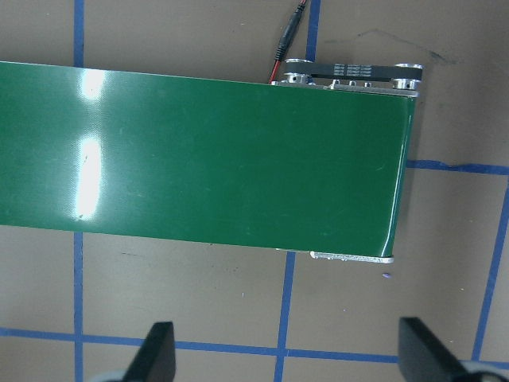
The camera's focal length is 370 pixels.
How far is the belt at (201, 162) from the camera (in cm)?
34.0
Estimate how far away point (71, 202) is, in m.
0.349
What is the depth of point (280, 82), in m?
0.358
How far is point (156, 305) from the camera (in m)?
0.437
